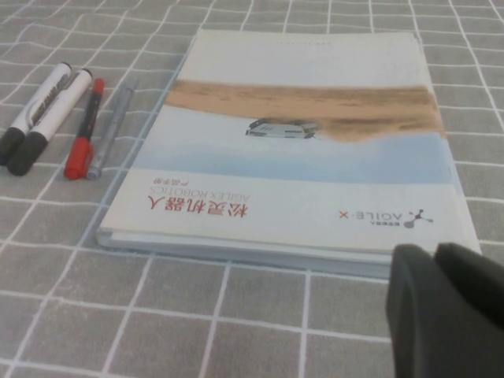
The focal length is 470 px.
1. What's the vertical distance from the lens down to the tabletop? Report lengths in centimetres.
Around 22.1 cm.
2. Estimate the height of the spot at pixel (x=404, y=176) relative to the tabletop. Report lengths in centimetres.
Around 1.9 cm.
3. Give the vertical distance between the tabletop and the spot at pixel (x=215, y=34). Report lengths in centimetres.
Around 1.9 cm.
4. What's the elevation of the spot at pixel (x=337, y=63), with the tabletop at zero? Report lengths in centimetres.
Around 1.8 cm.
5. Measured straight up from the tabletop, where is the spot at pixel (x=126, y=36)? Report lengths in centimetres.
Around 0.0 cm.
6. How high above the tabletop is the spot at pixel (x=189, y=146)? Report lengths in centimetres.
Around 1.7 cm.
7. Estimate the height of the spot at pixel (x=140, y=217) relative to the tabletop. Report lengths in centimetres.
Around 1.8 cm.
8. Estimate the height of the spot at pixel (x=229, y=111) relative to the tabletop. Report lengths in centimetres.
Around 1.7 cm.
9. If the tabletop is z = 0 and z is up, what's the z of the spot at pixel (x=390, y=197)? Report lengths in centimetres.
Around 1.8 cm.
